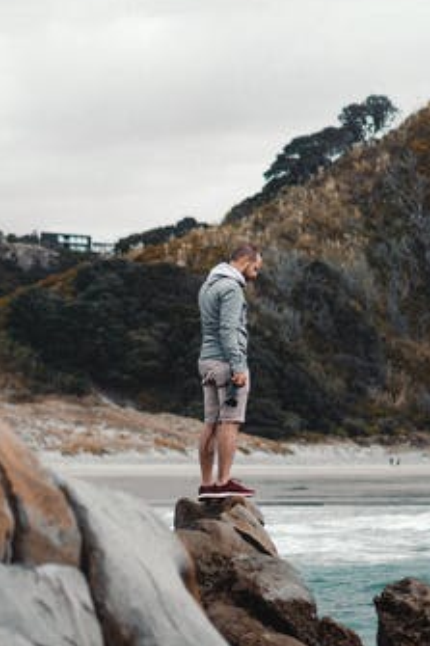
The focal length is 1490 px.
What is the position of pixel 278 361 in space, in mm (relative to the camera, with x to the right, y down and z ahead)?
(2444, 1486, 57067)

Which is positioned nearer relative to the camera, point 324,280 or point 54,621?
point 54,621

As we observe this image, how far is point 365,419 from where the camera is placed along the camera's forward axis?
57071 millimetres

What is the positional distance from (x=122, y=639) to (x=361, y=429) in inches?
1953

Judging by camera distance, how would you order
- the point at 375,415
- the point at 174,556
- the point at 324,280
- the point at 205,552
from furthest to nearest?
the point at 324,280, the point at 375,415, the point at 205,552, the point at 174,556

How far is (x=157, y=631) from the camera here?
6057 millimetres

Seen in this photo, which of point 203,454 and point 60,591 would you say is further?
point 203,454

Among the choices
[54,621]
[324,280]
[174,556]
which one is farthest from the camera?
[324,280]

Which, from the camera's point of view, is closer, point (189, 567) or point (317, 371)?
point (189, 567)

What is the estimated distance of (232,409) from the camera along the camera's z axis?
1156cm

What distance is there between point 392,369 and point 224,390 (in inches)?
2190

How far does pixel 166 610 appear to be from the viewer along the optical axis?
6226 millimetres

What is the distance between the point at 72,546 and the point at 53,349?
157 feet

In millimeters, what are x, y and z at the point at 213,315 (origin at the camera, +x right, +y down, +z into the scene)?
(-15, -58, 11465)

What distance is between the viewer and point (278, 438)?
164 feet

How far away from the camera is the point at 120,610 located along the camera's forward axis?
238 inches

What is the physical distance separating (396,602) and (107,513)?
3430 mm

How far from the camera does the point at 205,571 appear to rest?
10060mm

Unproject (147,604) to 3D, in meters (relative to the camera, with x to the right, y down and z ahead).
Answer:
(-0.28, 1.17, 6.18)

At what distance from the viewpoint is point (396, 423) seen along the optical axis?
58811mm

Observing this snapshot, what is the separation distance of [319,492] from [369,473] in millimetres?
9530

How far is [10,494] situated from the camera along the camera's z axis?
609cm

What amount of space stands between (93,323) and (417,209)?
2818 centimetres
